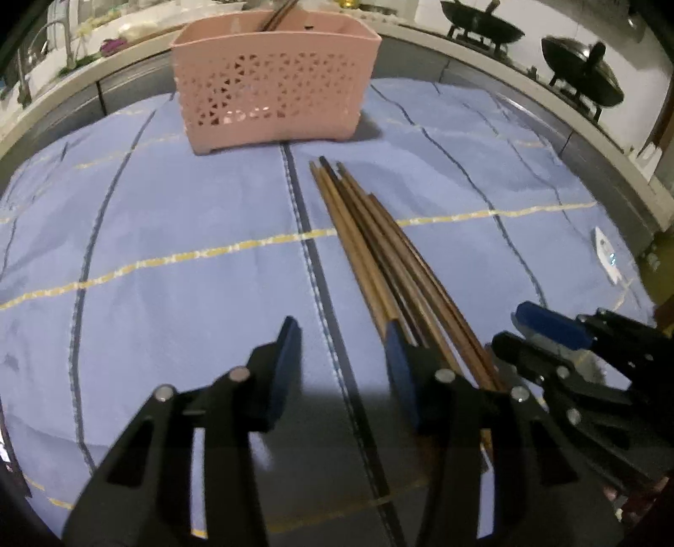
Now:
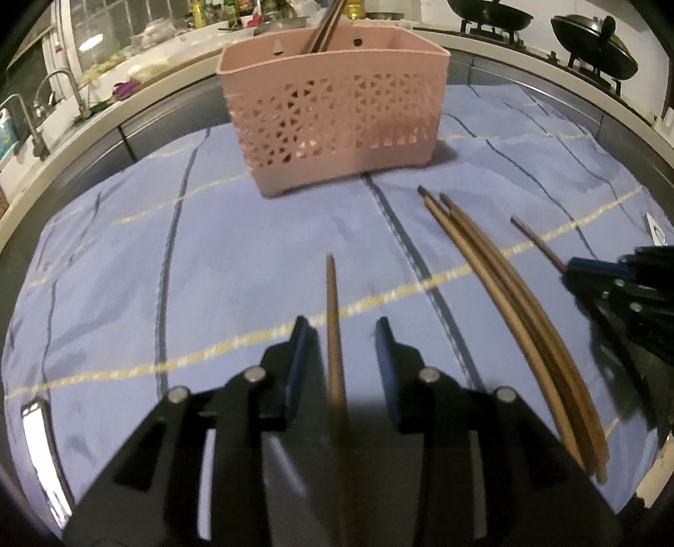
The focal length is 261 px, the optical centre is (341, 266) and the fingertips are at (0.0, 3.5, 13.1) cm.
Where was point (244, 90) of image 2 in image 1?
[188, 61]
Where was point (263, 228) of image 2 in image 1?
[184, 179]
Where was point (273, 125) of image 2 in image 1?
[208, 92]
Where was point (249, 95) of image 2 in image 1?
[191, 65]
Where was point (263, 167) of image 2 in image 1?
[194, 127]
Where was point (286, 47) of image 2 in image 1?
[243, 25]
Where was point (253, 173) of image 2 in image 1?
[187, 132]
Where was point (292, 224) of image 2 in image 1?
[208, 178]
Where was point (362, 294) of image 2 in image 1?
[244, 238]
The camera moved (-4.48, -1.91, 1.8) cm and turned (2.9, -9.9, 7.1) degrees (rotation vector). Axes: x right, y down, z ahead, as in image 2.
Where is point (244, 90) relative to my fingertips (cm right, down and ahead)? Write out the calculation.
In image 1: (188, 61)
Lens distortion: too large to triangulate
Depth by eye ≈ 12.1 cm
Right of the camera ≈ -5.7 cm
Down from the camera ≈ -10.4 cm
From the fingertips = (right, down, depth) - fingertips = (-5.7, -10.4, 12.1) - (0.0, 3.5, 13.1) = (-5.7, -13.9, -1.0) cm
Between the fingers? no
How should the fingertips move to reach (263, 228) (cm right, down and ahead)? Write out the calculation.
In image 1: (184, 179)
Lens distortion: too large to triangulate
Depth by eye ≈ 17.3 cm
Right of the camera ≈ -5.4 cm
Down from the camera ≈ -2.6 cm
From the fingertips = (right, down, depth) - fingertips = (-5.4, -2.6, 17.3) - (0.0, 3.5, 13.1) = (-5.4, -6.1, 4.2) cm
Between the fingers? no
